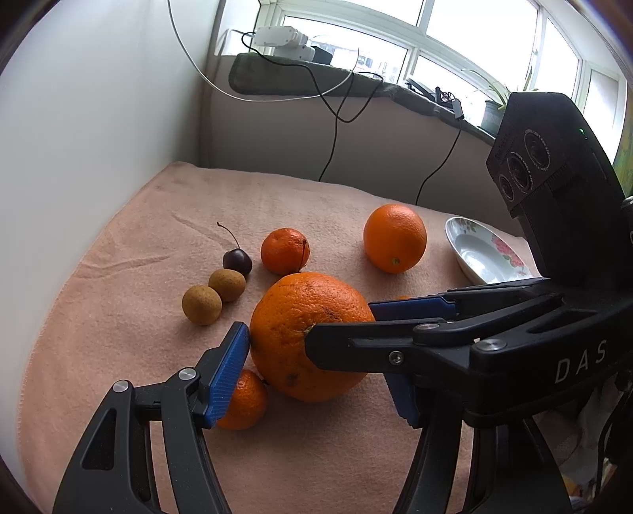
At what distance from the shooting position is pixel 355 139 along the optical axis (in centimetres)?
43.3

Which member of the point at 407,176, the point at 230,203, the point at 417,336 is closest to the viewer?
the point at 417,336

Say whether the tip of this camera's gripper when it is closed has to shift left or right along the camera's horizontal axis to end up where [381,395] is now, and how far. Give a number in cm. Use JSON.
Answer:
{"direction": "right", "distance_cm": 4.6}

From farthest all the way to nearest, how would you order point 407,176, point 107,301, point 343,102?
point 407,176 → point 343,102 → point 107,301

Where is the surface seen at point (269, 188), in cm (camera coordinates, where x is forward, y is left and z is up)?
(31.1, 5.6, 10.0)

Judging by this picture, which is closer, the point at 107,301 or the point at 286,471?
the point at 286,471

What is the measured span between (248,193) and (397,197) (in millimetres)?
368

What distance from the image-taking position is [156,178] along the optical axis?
0.897 ft

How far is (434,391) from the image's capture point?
0.07 metres

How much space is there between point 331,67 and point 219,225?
36.5cm

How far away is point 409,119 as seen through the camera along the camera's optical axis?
1.335 feet

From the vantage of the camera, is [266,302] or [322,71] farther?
[322,71]

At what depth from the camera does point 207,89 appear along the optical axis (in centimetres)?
34.9

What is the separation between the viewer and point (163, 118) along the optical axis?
246 millimetres

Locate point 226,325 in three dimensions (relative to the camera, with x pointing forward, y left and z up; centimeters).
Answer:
(15.8, 5.9, -4.4)

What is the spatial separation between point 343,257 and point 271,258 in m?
0.08

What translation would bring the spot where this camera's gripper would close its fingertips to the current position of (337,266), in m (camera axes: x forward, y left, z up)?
(0.099, -0.024, 0.031)

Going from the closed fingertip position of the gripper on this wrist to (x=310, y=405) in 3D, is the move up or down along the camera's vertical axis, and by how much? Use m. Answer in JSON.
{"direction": "down", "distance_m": 0.051}

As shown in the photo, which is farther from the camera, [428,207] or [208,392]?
[428,207]

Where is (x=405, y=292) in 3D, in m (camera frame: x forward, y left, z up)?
(0.222, -0.091, -0.029)

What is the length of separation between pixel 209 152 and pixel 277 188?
246mm

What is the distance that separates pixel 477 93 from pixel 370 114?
1.23m

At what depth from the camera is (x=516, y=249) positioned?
0.39 metres

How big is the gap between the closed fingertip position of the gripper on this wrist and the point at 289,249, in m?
0.08

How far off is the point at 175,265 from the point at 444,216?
0.42 meters

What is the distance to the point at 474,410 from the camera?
1.63 inches

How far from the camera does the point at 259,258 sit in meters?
0.21
